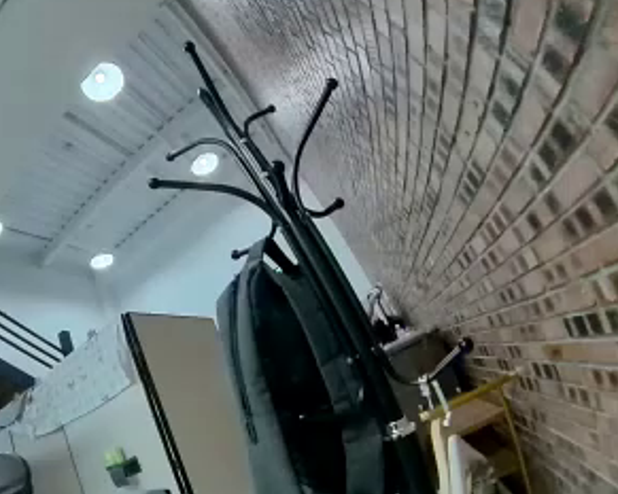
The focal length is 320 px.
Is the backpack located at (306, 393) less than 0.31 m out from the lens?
No.
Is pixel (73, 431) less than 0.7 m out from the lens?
No.
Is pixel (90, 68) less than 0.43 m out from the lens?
No.
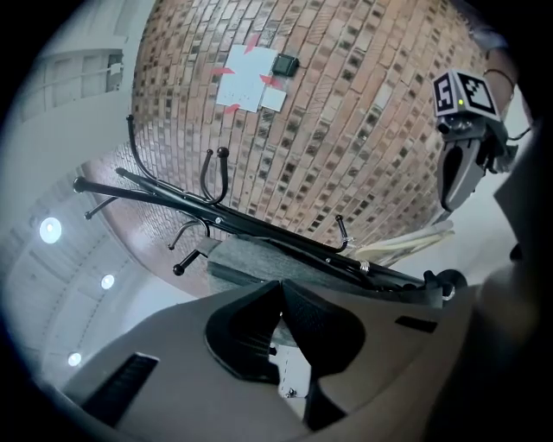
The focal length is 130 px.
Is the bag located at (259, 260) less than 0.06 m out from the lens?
No.
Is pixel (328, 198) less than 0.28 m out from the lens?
No.
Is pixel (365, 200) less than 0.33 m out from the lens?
No.
